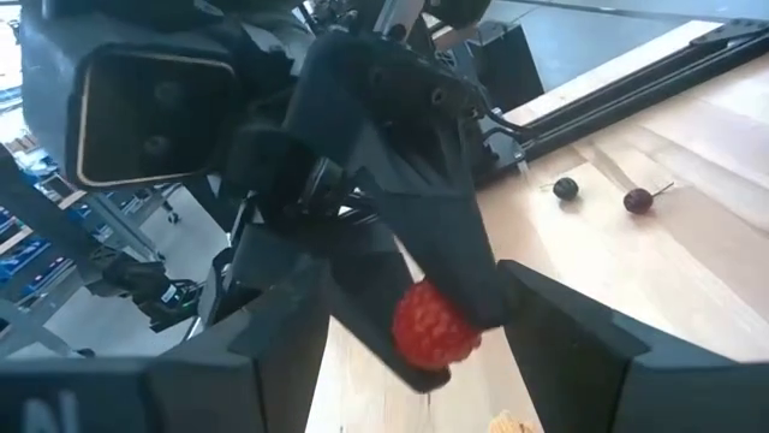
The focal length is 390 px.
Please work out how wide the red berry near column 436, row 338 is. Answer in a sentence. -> It's about 0.020 meters across.
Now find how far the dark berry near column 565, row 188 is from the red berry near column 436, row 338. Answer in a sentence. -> I get 0.389 meters.
